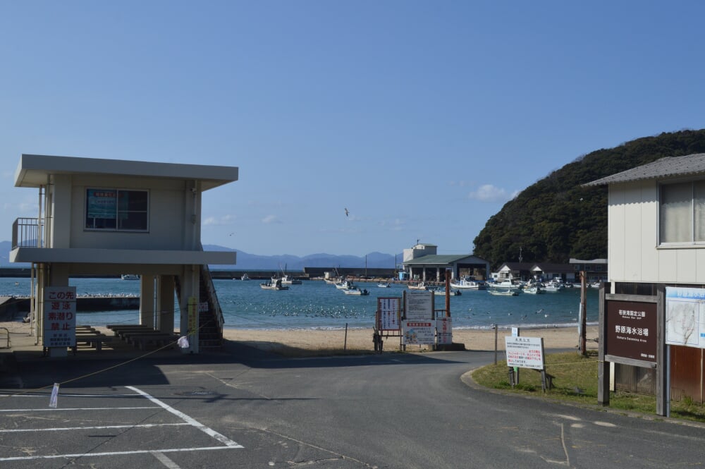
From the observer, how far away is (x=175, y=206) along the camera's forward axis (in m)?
23.2

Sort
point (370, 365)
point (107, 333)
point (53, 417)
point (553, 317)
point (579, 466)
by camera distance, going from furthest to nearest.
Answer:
point (553, 317)
point (107, 333)
point (370, 365)
point (53, 417)
point (579, 466)

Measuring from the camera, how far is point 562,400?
13.7 metres

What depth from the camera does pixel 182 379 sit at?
1678 cm

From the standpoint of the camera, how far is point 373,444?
972 centimetres

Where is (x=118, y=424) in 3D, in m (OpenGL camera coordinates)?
(-3.85, -3.13, -10.84)

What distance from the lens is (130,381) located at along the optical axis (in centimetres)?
1627

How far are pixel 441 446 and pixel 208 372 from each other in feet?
33.1

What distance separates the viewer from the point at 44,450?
29.6 feet

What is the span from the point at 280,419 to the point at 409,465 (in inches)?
138

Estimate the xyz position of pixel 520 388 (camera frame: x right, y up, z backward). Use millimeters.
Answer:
(3891, -3573, -15227)

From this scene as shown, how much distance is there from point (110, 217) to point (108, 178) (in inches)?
51.7

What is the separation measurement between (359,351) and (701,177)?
1495 centimetres

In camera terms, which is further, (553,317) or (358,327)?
(553,317)

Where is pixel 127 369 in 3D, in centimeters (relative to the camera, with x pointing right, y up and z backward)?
(-638, -382, -1864)

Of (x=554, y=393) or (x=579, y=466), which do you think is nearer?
(x=579, y=466)

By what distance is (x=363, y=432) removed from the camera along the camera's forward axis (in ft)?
34.5

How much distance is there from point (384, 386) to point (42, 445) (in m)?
8.67

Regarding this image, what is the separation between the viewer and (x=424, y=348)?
2861 centimetres

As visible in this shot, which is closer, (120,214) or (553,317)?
(120,214)

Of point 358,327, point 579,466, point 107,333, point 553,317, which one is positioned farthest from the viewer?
point 553,317

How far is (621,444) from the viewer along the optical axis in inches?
394

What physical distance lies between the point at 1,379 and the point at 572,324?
51.4 m
